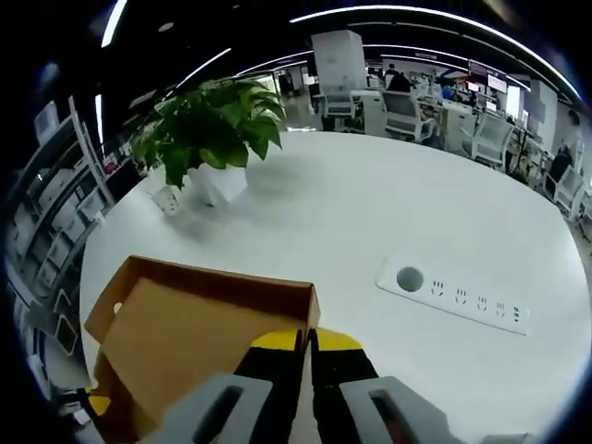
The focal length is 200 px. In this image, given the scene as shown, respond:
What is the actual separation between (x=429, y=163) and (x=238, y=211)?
55.8 centimetres

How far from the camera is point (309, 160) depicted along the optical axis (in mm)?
562

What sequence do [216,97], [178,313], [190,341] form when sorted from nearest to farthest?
[190,341] → [178,313] → [216,97]

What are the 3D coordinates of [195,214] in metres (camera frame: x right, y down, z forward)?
(-0.295, -0.066, 0.461)

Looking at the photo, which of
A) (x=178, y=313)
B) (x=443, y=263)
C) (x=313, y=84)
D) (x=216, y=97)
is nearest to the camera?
(x=178, y=313)

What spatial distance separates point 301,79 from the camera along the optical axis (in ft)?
12.692

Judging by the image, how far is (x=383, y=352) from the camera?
18.7 cm

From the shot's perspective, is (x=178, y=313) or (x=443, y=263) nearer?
(x=178, y=313)

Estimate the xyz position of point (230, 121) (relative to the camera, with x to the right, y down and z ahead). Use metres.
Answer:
(-0.128, -0.199, 0.271)

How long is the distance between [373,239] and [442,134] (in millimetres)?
2639

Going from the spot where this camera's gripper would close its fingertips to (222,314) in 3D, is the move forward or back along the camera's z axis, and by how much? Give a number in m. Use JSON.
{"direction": "forward", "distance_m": 0.031}

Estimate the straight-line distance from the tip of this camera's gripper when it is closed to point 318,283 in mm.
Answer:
142

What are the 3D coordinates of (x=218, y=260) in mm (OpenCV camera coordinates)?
(-160, 39, 331)

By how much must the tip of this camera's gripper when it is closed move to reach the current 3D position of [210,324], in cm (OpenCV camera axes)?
(-10.0, 2.4, 2.6)

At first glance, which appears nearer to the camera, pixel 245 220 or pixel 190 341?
pixel 190 341

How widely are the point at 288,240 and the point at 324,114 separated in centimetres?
309.2

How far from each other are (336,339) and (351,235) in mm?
247

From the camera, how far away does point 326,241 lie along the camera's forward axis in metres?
0.322

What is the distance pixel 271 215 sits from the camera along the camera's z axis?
0.398m

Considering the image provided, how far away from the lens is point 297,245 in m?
0.326

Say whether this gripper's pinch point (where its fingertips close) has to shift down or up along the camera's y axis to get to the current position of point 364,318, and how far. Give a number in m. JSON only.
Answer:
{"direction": "down", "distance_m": 0.044}

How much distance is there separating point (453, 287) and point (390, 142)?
0.585 meters

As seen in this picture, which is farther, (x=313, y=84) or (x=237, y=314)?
(x=313, y=84)

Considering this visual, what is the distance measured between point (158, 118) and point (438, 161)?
2.427ft

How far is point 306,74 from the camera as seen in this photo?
12.287 feet

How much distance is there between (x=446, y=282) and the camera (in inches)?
9.00

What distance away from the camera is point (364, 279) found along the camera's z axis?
261 mm
